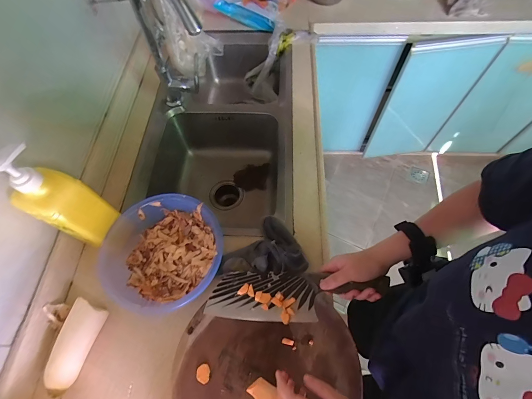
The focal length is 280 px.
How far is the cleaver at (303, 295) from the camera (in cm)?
44.7
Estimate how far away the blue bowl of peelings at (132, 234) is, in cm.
54.9
